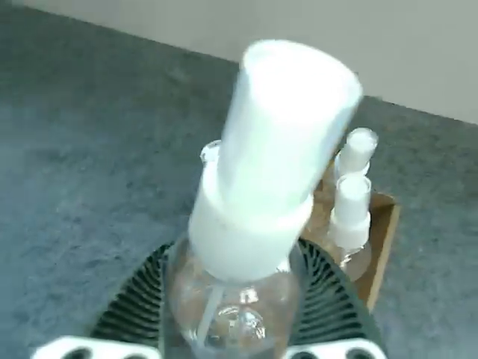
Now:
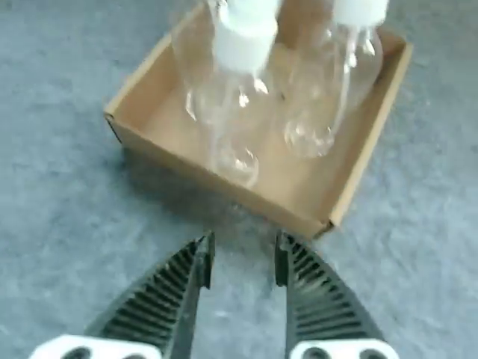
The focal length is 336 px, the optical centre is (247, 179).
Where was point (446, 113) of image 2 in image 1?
[437, 258]
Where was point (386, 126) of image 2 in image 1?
[384, 272]
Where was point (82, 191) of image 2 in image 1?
hidden
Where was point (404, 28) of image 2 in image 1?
[398, 174]
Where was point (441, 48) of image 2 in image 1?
[431, 193]
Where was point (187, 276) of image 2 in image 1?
on the gripper
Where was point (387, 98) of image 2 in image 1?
[380, 266]
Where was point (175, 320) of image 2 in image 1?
on the gripper
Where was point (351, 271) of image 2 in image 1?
out of view
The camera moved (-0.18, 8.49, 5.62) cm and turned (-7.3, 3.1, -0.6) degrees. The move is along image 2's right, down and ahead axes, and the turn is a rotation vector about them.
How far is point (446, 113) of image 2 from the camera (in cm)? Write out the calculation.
In image 1: (437, 258)
Lens distortion: small
Corrected for the turn = (437, 258) rotated by (7.3, -3.1, 0.6) degrees = (409, 214)
Disparity in y = 214 − 113 = 101 px
Pixels from centre = 214 − 179 = 35 px
Depth = (focal length × move down − pixels from centre × move ahead) / disparity = (336 × 8.49 − 35 × 5.62) / 101 = (2852.64 − 196.7) / 101 = 2655.94 / 101 = 26.3 cm
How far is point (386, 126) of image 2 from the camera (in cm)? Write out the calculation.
In image 1: (384, 272)
Lens distortion: small
Corrected for the turn = (384, 272) rotated by (7.3, -3.1, 0.6) degrees = (359, 227)
Disparity in y = 227 − 126 = 101 px
Pixels from centre = 227 − 179 = 48 px
Depth = (focal length × move down − pixels from centre × move ahead) / disparity = (336 × 8.49 − 48 × 5.62) / 101 = (2852.64 − 269.76) / 101 = 2582.88 / 101 = 25.6 cm
